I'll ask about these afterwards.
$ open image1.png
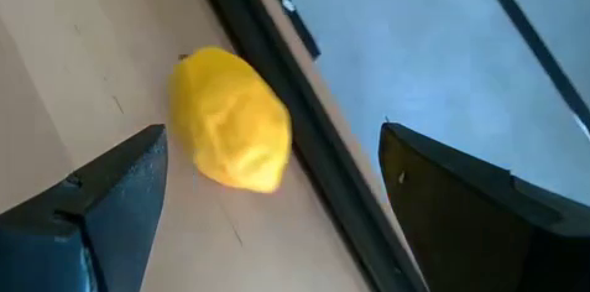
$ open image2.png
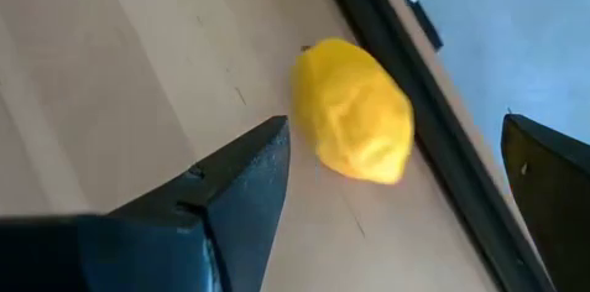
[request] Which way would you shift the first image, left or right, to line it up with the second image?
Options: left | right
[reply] right
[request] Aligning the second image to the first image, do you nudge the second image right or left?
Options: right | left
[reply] left
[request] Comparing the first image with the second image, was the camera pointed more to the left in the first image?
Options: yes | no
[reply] no
